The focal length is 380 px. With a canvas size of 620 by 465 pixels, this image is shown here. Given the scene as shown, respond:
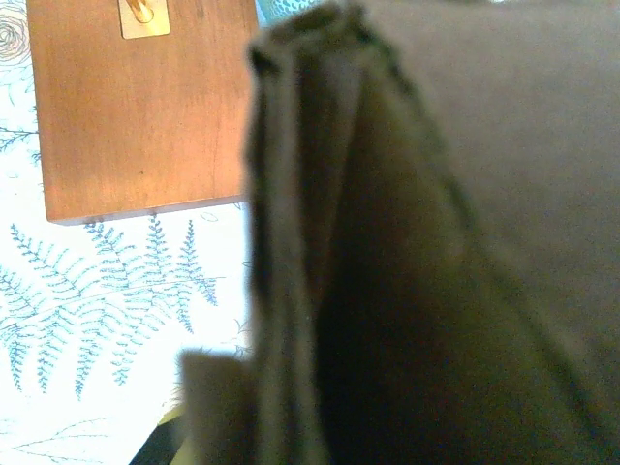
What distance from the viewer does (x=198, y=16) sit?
0.202 metres

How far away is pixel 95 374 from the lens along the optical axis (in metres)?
0.199

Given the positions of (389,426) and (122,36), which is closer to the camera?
(389,426)

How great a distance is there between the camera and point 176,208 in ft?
0.663

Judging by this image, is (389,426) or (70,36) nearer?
(389,426)

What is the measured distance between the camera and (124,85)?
196 mm

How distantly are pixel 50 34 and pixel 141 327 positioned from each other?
162 mm

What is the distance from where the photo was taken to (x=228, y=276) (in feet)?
0.679

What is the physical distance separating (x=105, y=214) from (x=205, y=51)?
10.0cm

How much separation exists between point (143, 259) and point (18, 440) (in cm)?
11.1

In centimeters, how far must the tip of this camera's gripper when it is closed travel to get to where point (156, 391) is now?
14.5

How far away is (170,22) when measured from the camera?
0.201 m

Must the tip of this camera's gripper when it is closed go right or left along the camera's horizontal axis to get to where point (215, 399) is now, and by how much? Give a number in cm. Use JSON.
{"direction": "left", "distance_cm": 2.0}

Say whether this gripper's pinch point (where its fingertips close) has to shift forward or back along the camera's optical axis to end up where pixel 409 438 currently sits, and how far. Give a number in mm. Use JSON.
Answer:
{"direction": "back", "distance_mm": 35}

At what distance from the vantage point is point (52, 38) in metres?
0.197

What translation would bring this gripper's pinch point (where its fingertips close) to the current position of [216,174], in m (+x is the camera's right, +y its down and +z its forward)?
(-0.052, -0.064, 0.100)

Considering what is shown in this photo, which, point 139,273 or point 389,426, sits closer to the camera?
point 389,426

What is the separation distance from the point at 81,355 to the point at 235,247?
99mm

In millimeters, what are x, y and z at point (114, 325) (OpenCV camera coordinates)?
(-107, 49, 201)

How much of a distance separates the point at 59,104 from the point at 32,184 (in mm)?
48

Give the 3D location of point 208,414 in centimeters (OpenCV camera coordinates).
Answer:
(-1.8, 3.1, 6.4)

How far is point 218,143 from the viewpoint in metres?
0.195

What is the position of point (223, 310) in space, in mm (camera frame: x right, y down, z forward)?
(-49, 42, 205)

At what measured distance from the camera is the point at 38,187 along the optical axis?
20.6 cm
